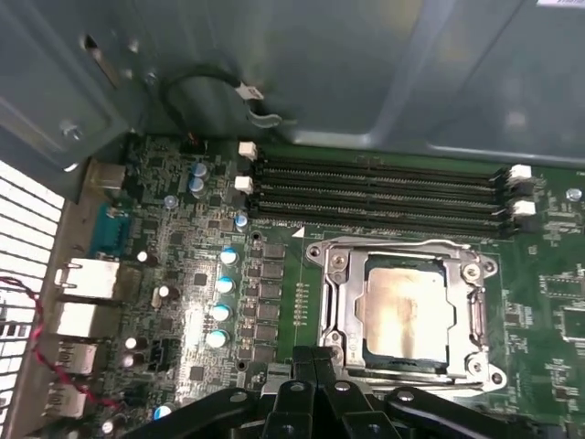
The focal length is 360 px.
<question>Which is nearer to us in this shot, the surface at 577,349 or the surface at 451,66?</question>
<answer>The surface at 451,66</answer>
<question>What's the depth to the surface at 347,282? A rough figure will do.</question>
<answer>185 mm</answer>
<question>How far does the camera sit from the surface at 299,272? A rough figure will do.</question>
<answer>192 mm</answer>
<question>The surface at 239,47 — depth? A rough figure will do.</question>
<answer>149 mm</answer>
<question>Measure how far the surface at 239,47 and the surface at 508,205 are from each other. A rough figure will do.</question>
<answer>156 mm</answer>
<question>Give me the depth of the surface at 275,70. A rough figure will do.</question>
<answer>161 mm</answer>
<question>How far away does the surface at 508,205 sit from the point where this was shot? A rough figure will do.</question>
<answer>191 mm</answer>
